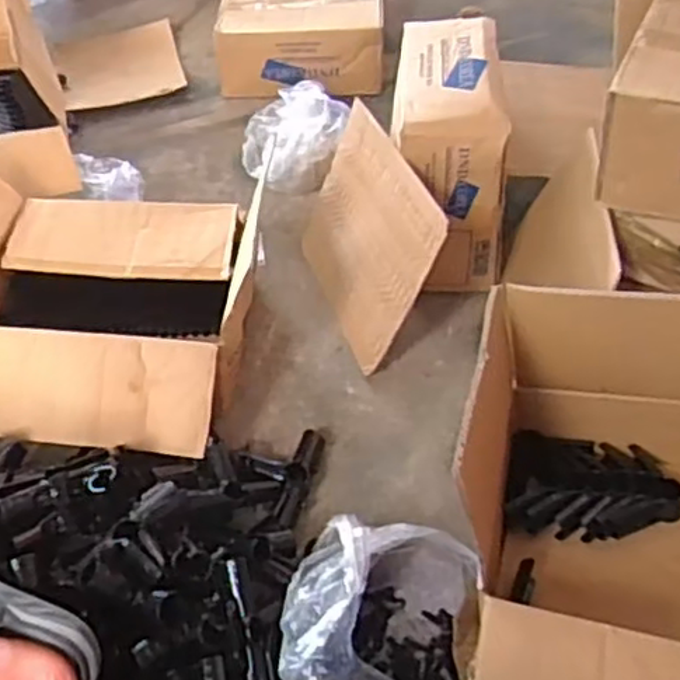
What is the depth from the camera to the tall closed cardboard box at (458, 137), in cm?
119.6
